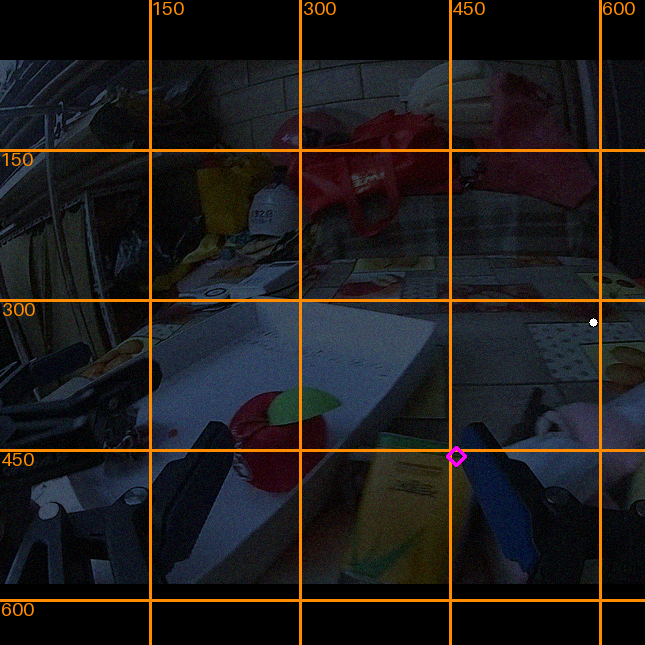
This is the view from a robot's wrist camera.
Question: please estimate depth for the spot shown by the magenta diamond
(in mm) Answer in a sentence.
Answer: The distance from the camera to the spot shown by the magenta diamond is 137 mm.

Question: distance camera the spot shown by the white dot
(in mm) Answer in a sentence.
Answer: The distance from the camera to the spot shown by the white dot is 333 mm.

